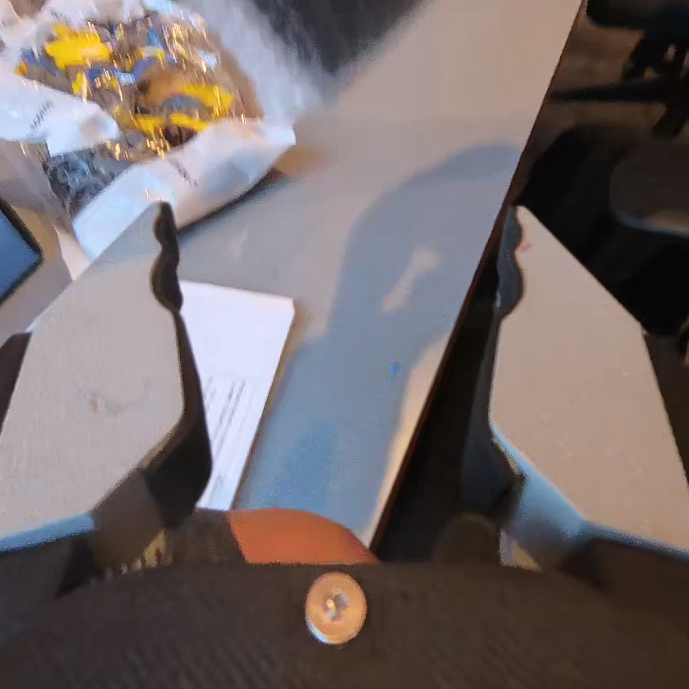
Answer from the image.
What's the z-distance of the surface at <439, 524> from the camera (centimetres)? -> It's about 29.6 cm away.
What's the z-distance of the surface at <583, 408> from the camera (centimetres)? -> It's about 7.8 cm away.
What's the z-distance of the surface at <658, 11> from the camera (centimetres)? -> It's about 82.9 cm away.
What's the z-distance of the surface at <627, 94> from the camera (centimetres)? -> It's about 113.6 cm away.
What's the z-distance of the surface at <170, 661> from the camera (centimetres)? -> It's about 5.2 cm away.
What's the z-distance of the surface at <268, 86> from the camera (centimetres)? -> It's about 13.1 cm away.
